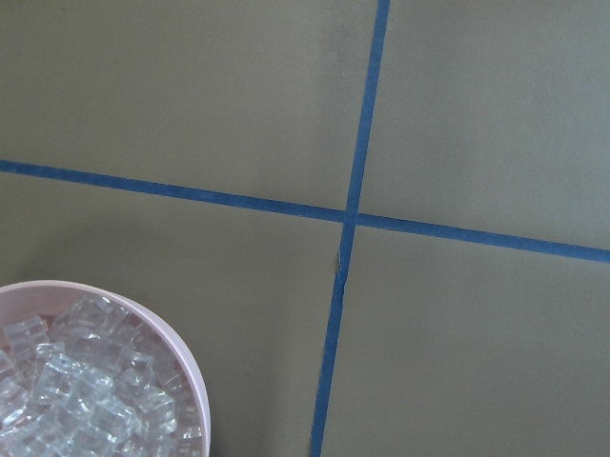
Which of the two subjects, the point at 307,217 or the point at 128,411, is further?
the point at 307,217

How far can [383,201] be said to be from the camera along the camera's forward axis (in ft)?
1.197

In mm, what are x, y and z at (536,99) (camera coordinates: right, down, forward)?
(191, -106, 366)

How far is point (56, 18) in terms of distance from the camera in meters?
0.387

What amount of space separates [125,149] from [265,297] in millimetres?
174

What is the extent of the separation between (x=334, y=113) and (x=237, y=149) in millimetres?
87

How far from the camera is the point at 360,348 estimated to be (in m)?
0.357

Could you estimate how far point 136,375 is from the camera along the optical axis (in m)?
0.306

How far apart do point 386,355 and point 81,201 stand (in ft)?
0.937

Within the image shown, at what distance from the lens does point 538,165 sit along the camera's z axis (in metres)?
0.362

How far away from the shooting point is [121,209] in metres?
0.372

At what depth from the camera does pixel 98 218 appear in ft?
1.222

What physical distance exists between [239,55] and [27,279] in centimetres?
26.2

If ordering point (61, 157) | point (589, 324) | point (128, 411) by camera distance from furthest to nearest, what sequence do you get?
point (61, 157), point (589, 324), point (128, 411)

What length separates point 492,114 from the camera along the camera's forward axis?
1.203 feet

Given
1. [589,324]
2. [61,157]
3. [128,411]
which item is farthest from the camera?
[61,157]

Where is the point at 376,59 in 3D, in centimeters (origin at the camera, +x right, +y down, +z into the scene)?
(5.9, -14.2, 37.4)

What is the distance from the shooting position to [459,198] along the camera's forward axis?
36.3cm

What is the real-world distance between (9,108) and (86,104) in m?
0.069

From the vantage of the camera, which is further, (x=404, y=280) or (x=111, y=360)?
(x=404, y=280)

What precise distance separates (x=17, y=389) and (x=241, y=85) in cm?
28.8

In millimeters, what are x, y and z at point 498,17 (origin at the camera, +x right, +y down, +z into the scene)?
(163, -178, 373)
